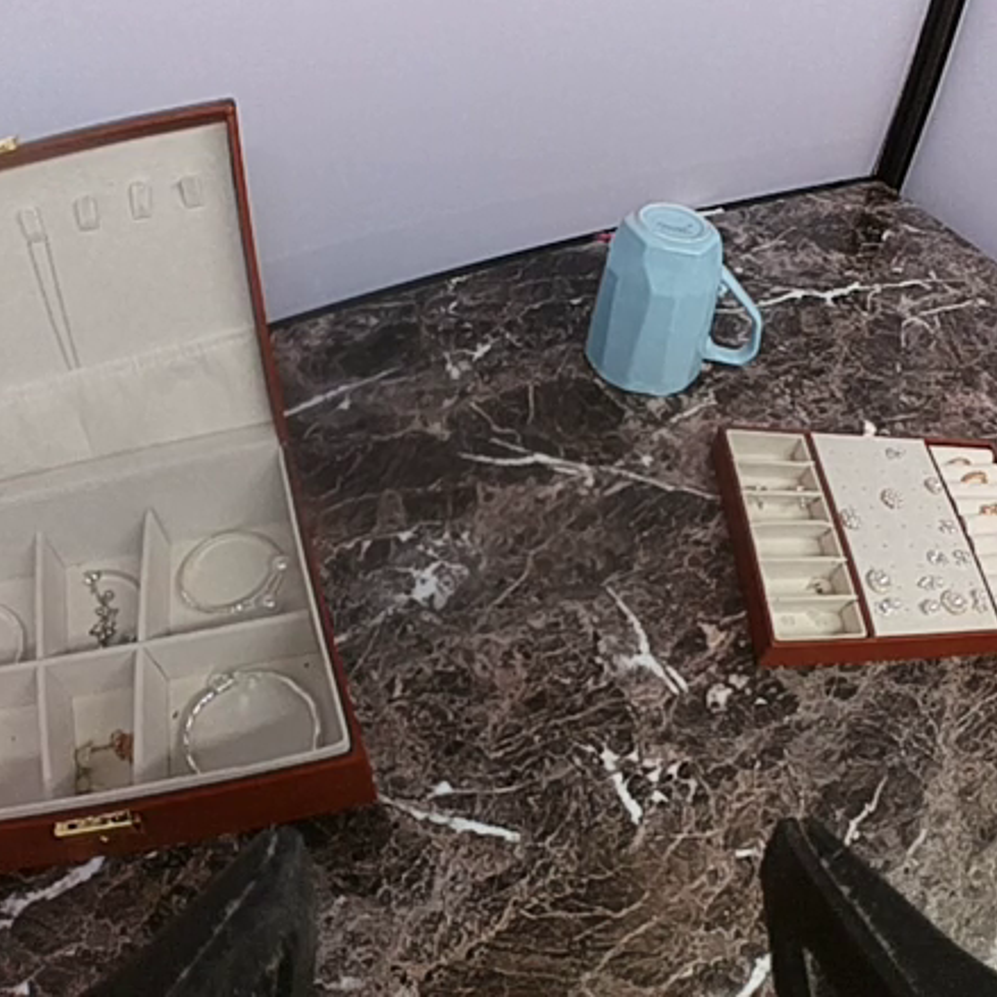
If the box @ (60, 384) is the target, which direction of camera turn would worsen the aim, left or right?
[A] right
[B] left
A
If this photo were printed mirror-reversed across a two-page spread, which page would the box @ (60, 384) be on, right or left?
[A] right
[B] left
A
